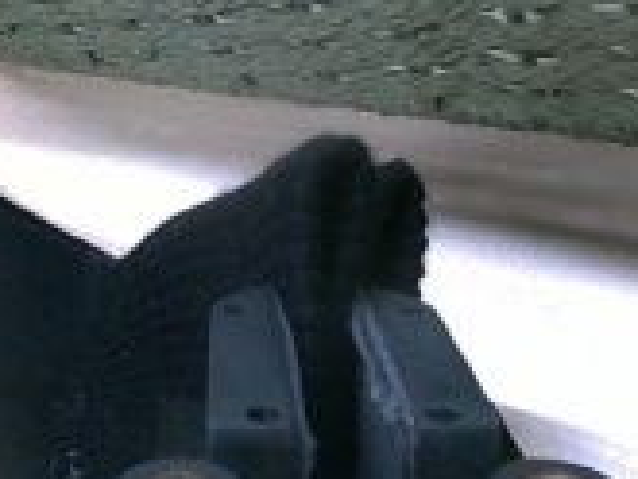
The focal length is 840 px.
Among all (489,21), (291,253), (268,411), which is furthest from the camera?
(489,21)

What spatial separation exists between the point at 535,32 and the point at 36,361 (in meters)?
0.135

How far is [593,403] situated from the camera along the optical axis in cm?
15.2

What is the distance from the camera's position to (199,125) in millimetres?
222

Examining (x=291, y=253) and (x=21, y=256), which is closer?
(x=291, y=253)

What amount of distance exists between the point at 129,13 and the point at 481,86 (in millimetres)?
87

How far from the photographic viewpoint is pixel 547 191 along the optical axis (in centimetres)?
17.3

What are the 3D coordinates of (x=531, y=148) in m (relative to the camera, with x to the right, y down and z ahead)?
(0.043, -0.018, 0.179)

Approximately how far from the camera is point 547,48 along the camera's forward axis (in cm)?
15.3

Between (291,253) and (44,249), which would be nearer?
(291,253)

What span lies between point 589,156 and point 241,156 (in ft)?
0.270

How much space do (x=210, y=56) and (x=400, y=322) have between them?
12.7 cm

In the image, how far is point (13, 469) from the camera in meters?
0.190

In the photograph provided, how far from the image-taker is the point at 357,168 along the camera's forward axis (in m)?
0.115

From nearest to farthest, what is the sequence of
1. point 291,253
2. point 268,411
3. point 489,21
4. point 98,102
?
point 268,411, point 291,253, point 489,21, point 98,102

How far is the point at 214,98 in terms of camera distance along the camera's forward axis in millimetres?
224

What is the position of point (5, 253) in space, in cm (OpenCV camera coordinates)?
(-8.6, 0.4, 22.4)

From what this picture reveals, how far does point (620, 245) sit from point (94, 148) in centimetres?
14.3

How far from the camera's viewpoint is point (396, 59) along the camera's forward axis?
0.175m

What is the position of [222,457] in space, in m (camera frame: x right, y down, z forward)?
(-0.009, 0.020, 0.075)

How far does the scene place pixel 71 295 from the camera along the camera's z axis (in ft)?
0.681

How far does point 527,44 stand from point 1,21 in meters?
0.159
